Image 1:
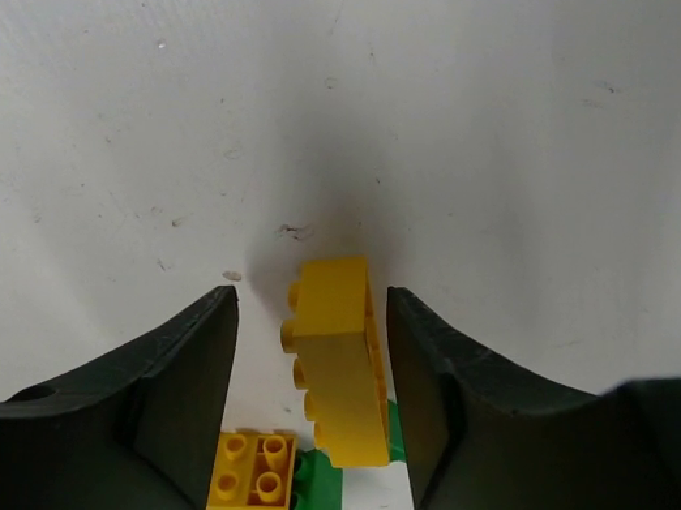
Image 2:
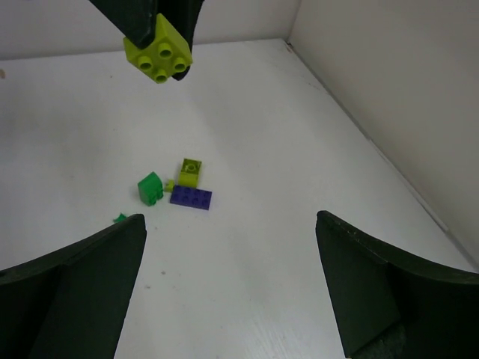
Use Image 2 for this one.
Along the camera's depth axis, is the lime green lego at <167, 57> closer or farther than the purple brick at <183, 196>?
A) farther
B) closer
B)
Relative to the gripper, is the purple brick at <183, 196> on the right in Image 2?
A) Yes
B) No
B)
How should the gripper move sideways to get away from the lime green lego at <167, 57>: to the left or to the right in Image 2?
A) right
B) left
A)
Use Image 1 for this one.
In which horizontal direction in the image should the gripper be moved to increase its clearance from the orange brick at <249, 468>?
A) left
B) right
B)
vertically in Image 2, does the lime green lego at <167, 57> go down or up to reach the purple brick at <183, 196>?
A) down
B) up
A)
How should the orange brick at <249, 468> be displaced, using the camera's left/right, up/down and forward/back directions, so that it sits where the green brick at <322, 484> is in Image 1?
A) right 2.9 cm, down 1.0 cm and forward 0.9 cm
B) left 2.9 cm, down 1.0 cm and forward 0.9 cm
A)
